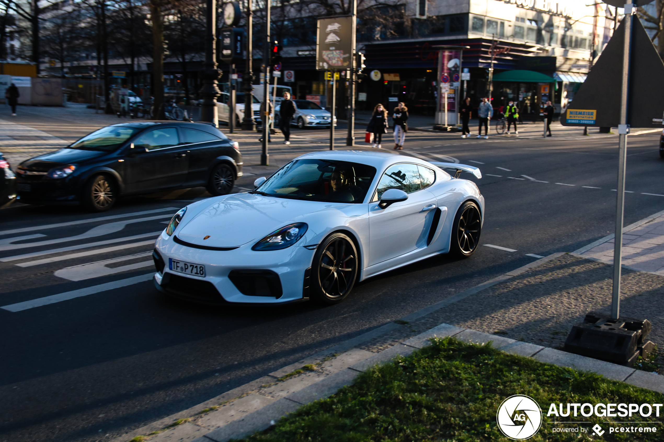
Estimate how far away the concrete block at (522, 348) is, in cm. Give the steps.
Edges: (499, 349), (544, 347)
Physical span ≈ 31.9 cm
Span in the image = √((544 - 499)² + (349 - 347)²) = 45 px
Focal length ≈ 610 px
Distance from the camera = focal length × physical span / span in the image = 610 × 31.9 / 45 = 432.4 cm
